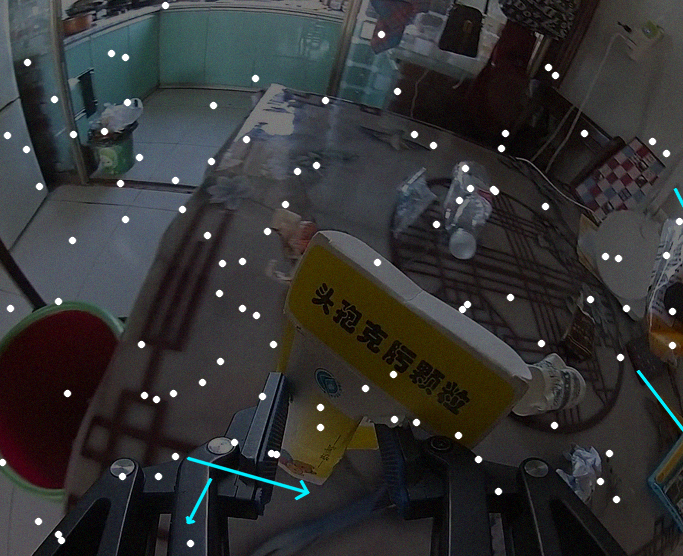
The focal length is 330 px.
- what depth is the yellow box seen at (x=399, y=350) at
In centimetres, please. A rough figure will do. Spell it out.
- nine centimetres
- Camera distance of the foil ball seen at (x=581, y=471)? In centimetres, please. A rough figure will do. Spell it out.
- nineteen centimetres
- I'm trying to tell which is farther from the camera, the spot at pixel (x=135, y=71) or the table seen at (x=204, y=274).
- the spot at pixel (x=135, y=71)
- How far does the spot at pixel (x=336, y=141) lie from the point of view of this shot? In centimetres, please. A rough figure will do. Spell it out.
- fifty-one centimetres
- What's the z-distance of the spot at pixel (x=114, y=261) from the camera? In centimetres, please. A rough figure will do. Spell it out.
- one hundred nine centimetres
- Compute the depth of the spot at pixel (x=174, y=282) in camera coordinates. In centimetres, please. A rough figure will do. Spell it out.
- twenty-eight centimetres
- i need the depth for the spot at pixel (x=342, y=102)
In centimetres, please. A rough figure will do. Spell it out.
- sixty-three centimetres
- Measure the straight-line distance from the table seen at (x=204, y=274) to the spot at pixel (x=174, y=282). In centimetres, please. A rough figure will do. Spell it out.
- three centimetres
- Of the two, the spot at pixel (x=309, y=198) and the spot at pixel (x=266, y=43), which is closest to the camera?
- the spot at pixel (x=309, y=198)
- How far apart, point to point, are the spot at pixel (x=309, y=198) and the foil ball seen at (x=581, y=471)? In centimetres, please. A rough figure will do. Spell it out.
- forty-one centimetres
